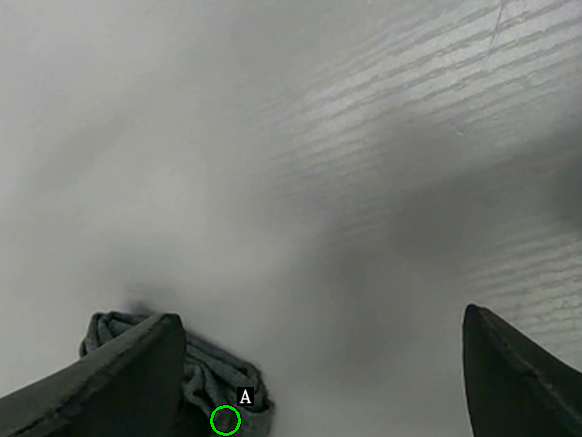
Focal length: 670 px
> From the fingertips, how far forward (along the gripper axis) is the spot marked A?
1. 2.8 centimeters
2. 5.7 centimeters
1.
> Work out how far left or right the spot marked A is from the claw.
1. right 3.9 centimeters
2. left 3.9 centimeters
2.
